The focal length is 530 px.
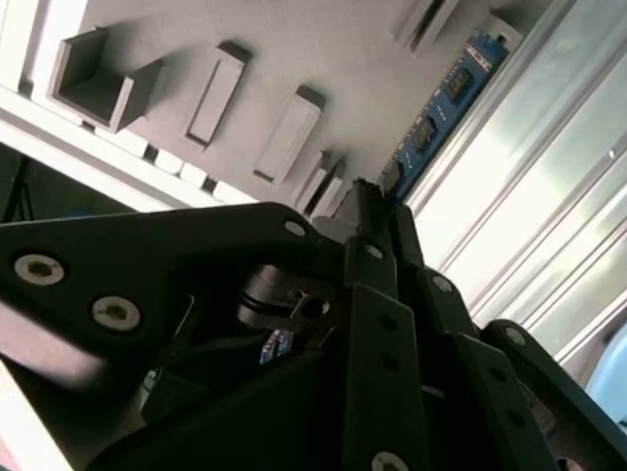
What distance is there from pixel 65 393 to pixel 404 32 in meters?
0.232

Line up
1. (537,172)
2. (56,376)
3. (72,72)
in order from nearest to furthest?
(56,376)
(72,72)
(537,172)

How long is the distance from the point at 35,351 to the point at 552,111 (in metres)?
0.293

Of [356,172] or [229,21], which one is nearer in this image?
[229,21]

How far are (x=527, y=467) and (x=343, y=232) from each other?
79mm

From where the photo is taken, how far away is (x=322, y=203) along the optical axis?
302mm

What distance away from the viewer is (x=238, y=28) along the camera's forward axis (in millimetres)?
284

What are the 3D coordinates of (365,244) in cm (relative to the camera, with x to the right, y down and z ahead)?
(1.3, 0.2, 12.9)

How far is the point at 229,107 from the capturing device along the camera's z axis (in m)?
0.305

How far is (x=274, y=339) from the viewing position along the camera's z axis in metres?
0.116

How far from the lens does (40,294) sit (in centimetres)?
7.2

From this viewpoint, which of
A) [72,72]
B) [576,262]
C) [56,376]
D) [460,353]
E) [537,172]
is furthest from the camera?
[576,262]

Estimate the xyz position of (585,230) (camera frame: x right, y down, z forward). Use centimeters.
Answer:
(17.3, -0.3, 32.4)

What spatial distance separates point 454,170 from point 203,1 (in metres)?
0.168

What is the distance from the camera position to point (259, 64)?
0.291m

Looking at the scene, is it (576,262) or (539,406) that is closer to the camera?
(539,406)

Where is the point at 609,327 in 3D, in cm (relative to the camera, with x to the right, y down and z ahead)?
(20.8, 6.4, 35.5)

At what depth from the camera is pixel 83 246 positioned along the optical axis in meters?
0.084

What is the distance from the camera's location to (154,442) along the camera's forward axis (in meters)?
0.063

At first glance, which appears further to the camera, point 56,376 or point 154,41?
point 154,41

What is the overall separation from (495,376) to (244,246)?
5.4cm

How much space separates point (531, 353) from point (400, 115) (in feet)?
0.664

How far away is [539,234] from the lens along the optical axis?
1.080 ft
